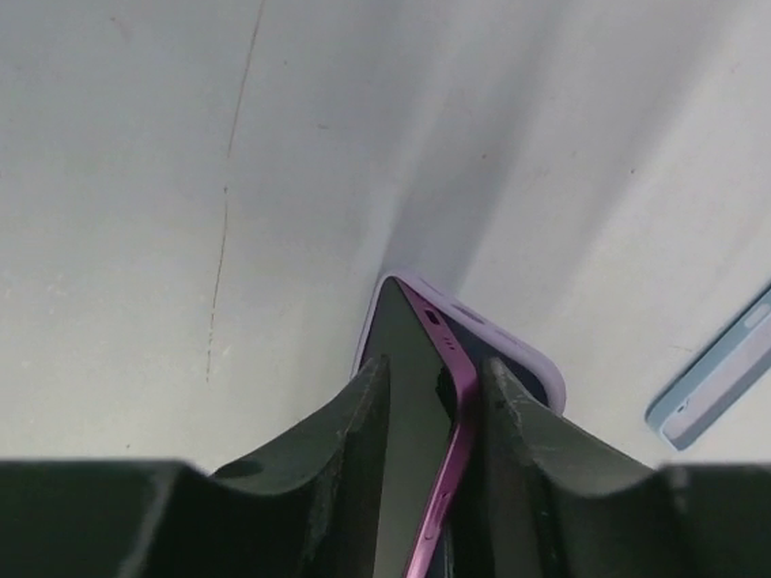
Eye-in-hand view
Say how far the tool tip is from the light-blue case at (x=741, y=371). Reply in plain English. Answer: Straight-line range from the fingertips to the light-blue case: 0.313 metres.
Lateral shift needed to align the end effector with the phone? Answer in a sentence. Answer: The horizontal offset in the image from the tool tip to the phone is 0.006 metres to the right.
